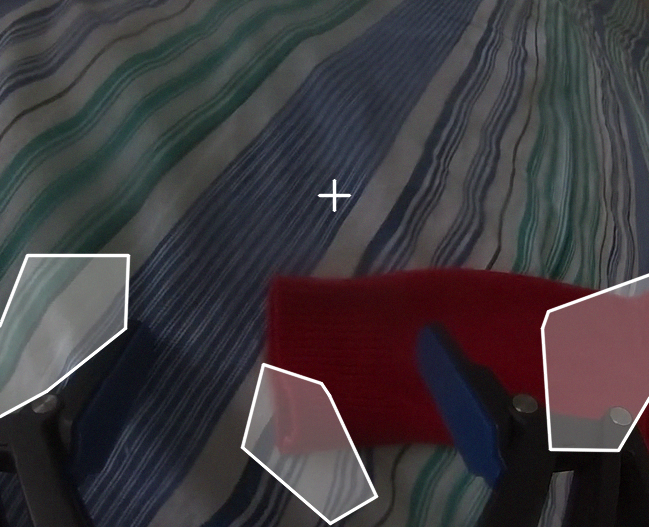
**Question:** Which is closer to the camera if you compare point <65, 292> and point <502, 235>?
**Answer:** point <65, 292>

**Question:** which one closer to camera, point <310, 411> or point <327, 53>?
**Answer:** point <310, 411>

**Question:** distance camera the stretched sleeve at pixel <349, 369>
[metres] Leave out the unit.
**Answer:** 0.125

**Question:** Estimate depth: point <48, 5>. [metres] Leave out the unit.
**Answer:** 0.111

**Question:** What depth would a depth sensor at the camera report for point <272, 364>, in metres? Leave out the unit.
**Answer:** 0.118

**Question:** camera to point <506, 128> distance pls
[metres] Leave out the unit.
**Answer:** 0.206

